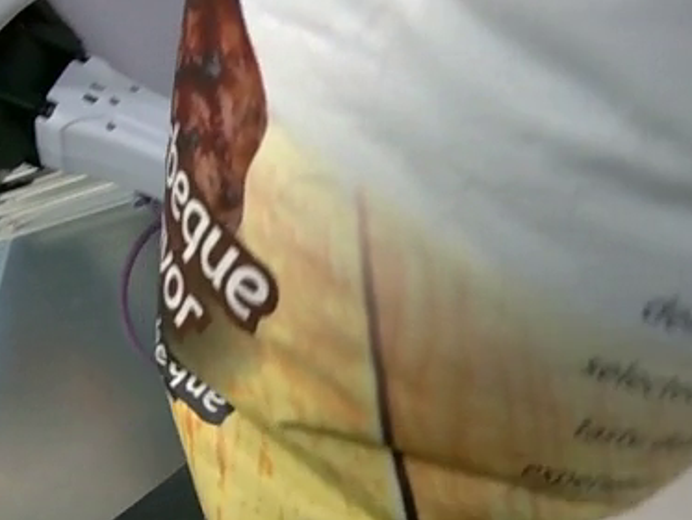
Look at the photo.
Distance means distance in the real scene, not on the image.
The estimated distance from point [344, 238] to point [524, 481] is three centimetres.
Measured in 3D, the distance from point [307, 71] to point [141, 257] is sixty-nine centimetres.
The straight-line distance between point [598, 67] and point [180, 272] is five centimetres.
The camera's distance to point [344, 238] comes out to seven centimetres.
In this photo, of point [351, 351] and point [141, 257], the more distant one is point [141, 257].
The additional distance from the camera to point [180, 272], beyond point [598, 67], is two centimetres.
